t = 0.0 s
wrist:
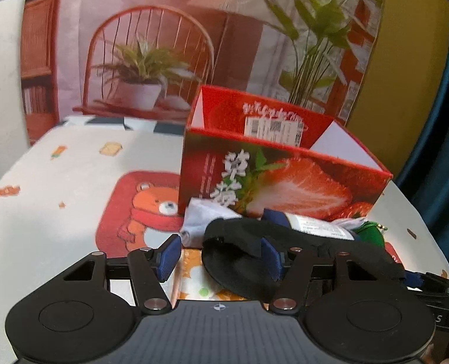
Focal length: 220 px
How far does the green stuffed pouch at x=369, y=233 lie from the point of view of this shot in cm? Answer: 25.8 centimeters
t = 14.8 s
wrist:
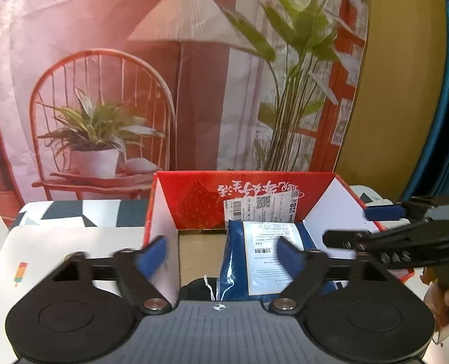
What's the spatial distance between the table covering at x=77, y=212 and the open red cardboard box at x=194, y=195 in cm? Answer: 27.6 centimeters
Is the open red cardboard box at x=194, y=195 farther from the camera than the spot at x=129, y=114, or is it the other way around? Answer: The spot at x=129, y=114
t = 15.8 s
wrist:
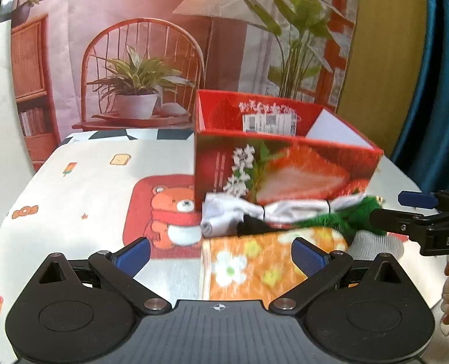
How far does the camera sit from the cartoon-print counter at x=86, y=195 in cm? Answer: 32.1 centimeters
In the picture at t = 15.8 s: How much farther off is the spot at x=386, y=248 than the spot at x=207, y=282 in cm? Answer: 5.9 centimeters
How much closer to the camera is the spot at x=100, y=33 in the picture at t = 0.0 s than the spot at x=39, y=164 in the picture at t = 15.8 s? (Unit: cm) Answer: 20.4 centimeters
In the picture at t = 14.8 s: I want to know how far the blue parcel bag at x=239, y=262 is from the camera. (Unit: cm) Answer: 29.3 centimeters
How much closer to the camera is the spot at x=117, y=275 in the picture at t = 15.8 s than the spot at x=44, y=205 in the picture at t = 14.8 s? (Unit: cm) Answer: 31.4 centimeters
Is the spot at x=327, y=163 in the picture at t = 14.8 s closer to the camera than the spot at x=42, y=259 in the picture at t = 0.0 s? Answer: Nope
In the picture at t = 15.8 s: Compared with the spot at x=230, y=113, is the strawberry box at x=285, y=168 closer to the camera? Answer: Yep
